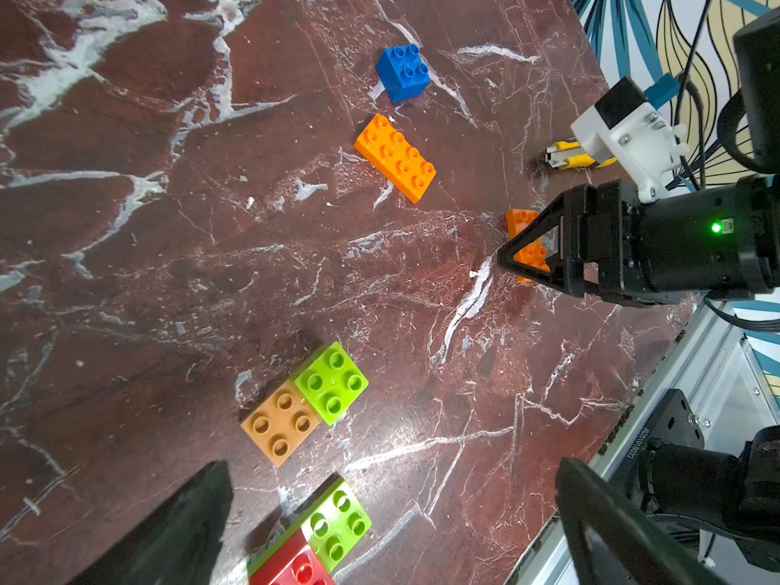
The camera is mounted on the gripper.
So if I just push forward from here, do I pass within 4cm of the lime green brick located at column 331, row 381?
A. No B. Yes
A.

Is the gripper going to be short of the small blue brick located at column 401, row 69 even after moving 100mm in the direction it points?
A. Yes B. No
A.

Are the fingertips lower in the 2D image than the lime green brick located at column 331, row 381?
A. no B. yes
B.

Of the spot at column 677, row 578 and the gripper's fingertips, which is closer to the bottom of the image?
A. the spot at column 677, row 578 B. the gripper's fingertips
A.

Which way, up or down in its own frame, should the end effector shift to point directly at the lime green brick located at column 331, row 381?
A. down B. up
A.

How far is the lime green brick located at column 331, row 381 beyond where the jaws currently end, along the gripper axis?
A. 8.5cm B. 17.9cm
A.

